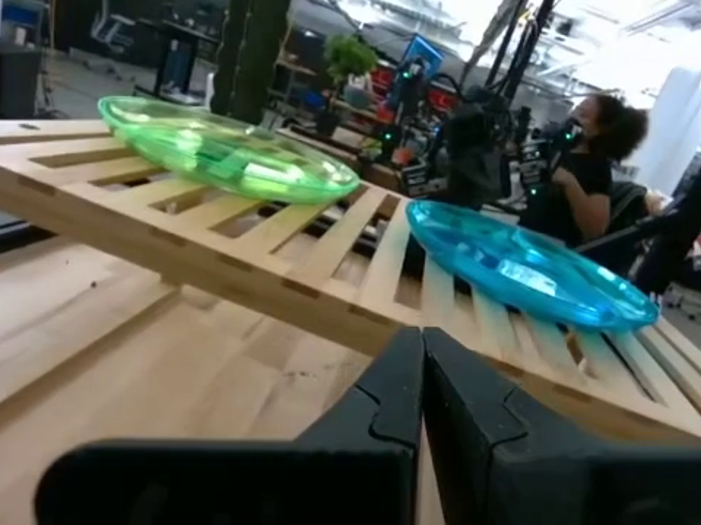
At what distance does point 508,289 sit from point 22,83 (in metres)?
3.970

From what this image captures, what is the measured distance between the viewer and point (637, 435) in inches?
6.83

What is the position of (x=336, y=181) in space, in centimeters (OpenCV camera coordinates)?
(-0.8, -5.3, 31.0)

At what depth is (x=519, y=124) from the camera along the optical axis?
60.2 cm

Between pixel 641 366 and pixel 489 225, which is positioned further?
pixel 489 225

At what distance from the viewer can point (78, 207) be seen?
0.188 meters

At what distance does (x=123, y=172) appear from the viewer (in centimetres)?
22.8

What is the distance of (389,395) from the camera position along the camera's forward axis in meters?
0.070

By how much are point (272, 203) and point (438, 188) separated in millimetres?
362

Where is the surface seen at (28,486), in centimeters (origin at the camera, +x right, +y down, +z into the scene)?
(-17.0, 11.9, 26.0)

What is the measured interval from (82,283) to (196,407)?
18.8 cm

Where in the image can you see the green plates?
[228,146]

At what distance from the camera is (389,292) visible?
0.650ft

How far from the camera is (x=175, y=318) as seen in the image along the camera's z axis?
44.4 centimetres

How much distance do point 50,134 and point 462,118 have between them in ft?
1.475

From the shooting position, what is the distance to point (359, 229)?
0.898ft

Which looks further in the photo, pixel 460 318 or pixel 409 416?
pixel 460 318

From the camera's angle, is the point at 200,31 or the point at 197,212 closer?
the point at 197,212
